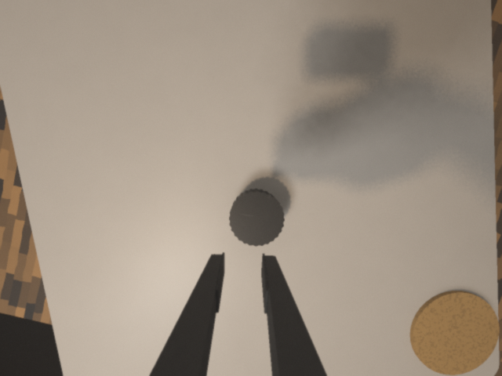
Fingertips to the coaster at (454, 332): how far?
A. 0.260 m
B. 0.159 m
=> A
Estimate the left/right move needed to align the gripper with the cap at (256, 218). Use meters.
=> 0.010 m to the right
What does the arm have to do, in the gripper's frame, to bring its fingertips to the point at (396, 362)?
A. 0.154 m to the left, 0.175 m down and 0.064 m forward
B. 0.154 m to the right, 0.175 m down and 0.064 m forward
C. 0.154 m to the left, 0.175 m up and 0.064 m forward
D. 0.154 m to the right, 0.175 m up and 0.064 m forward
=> B
